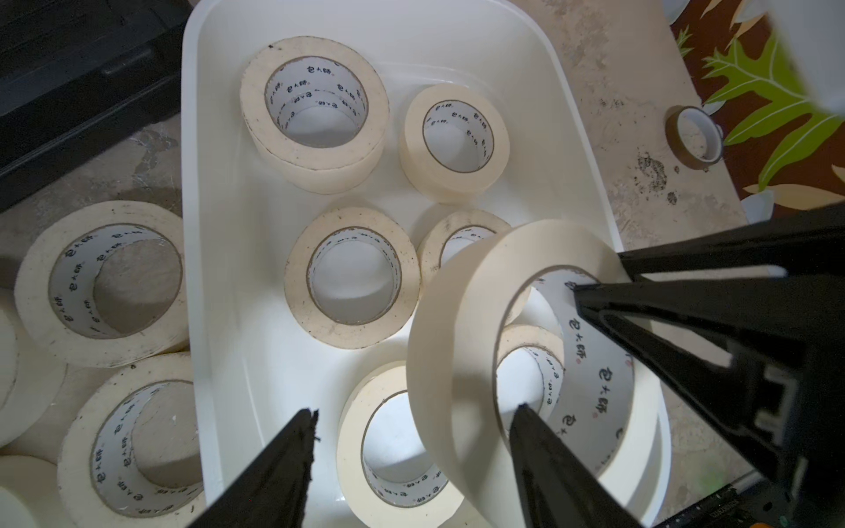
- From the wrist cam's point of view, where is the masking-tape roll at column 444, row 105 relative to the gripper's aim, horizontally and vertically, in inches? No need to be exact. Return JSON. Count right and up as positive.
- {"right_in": 1, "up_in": 3}
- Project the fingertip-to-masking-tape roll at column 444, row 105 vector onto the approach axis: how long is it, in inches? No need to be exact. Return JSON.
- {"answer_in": 12}
